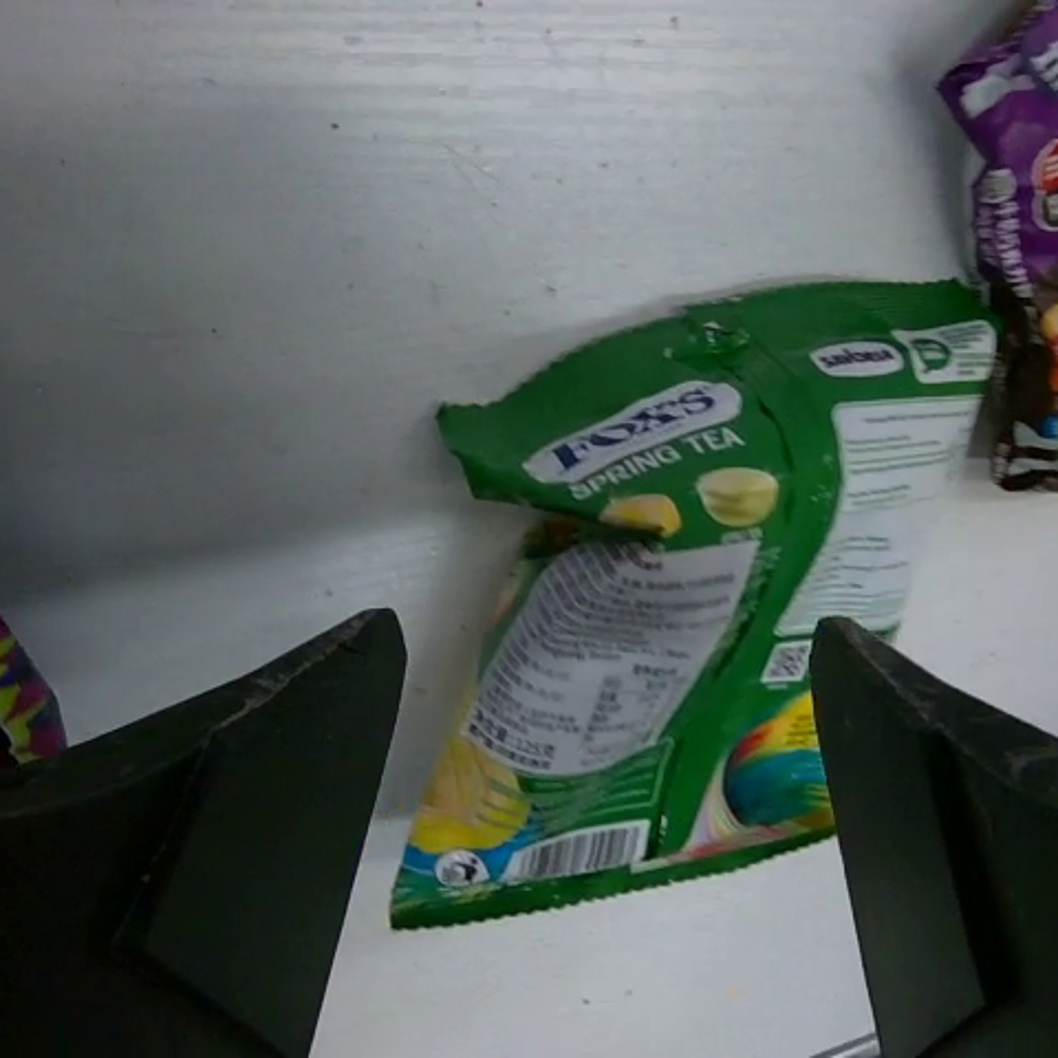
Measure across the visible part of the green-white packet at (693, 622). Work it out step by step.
Real size ~ 14.7 cm
Opposite edges: (669, 881), (725, 299)
Size in the image = sqrt((725 - 669)**2 + (881 - 299)**2) = 585 px
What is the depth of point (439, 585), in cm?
20.2
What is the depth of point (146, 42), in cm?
14.5
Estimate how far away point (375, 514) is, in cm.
19.1
